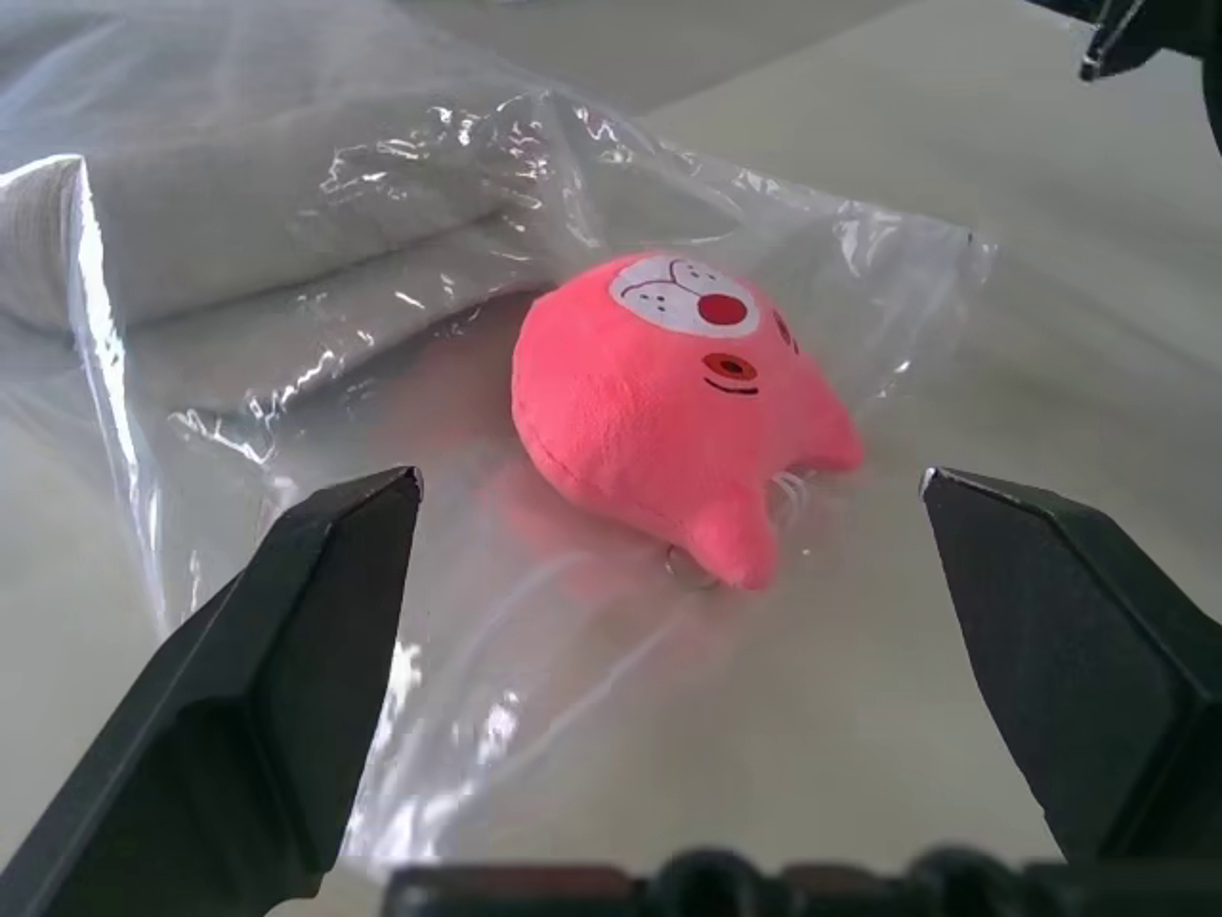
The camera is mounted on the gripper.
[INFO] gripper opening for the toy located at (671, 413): 7.4 cm
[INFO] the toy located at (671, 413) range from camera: 16.9 cm
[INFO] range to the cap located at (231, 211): 19.1 cm
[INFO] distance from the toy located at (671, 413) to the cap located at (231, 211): 12.5 cm
